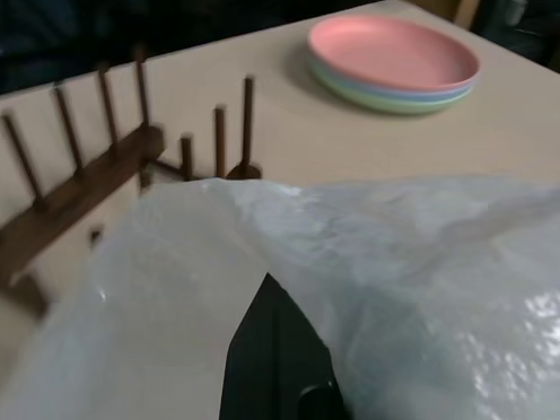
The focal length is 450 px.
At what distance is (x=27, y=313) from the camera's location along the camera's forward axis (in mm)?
261

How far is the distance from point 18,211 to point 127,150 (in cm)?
8.9

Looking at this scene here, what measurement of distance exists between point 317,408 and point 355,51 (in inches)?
20.07

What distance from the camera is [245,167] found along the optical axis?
1.189 feet

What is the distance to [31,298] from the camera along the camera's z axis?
26.3 centimetres

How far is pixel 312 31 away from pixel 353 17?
0.077m

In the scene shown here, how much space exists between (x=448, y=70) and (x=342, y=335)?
51.2 centimetres

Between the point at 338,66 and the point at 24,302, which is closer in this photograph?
the point at 24,302

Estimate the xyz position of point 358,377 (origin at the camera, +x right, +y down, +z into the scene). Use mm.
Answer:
(12, 25, 65)

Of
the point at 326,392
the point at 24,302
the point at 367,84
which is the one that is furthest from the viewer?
the point at 367,84

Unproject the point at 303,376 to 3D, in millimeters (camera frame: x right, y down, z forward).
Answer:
(3, 23, 61)

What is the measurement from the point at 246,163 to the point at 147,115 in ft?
0.296

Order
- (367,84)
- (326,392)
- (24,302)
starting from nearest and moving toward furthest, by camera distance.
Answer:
(326,392) < (24,302) < (367,84)

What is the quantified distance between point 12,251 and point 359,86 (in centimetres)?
34.3

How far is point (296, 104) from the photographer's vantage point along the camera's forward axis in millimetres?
461

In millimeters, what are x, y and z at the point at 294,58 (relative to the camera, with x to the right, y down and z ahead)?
(17, -182, 534)

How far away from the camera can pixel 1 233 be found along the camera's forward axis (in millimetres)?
278

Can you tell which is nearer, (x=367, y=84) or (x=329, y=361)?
(x=329, y=361)

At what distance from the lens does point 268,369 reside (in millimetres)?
63

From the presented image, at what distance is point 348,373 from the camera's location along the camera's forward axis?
0.067m

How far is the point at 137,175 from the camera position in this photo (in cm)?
34.7

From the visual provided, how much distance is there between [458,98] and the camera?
0.480 m
